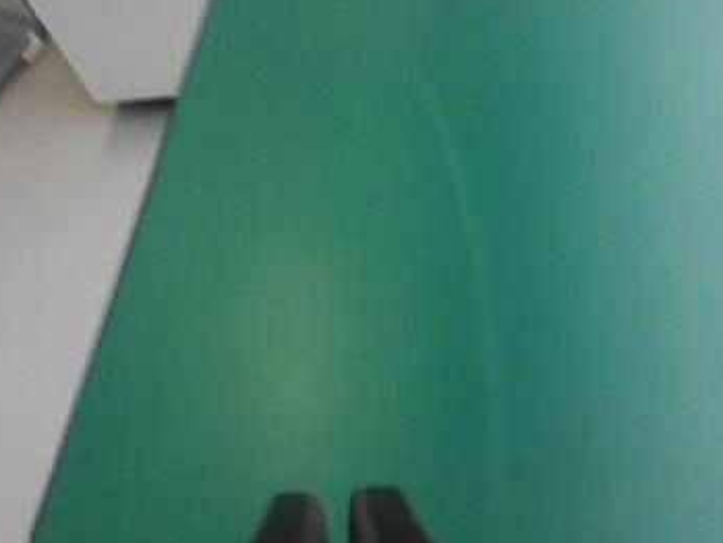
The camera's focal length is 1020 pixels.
[request] Depth reading at the surface at (x=204, y=508)?
(A) 14 cm
(B) 23 cm
(C) 38 cm
[reply] C
[request] What's the camera depth reading for the surface at (x=649, y=450)?
(A) 61 cm
(B) 38 cm
(C) 24 cm
(D) 98 cm
[reply] B
[request] Checking: how far is the surface at (x=187, y=378) from my camera right now?
(A) 87 cm
(B) 42 cm
[reply] B
[request] between the surface at (x=313, y=187) and the surface at (x=494, y=452) which is further from camera
(A) the surface at (x=313, y=187)
(B) the surface at (x=494, y=452)
[reply] A
[request] How far does the surface at (x=386, y=133) lie from the point of view of this shot?
(A) 49 cm
(B) 71 cm
[reply] A
[request] Is the surface at (x=657, y=156) less than 60 cm out from the lens?
(A) Yes
(B) No
[reply] A
